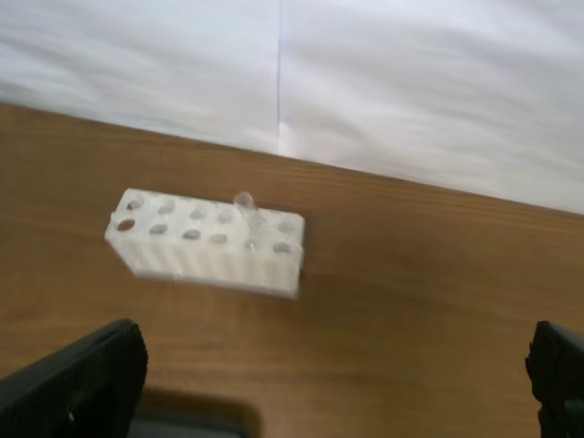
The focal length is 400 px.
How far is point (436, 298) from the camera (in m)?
0.466
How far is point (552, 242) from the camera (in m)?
0.530
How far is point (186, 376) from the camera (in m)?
0.389
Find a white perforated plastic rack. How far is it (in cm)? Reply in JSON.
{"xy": [186, 239], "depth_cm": 37.8}
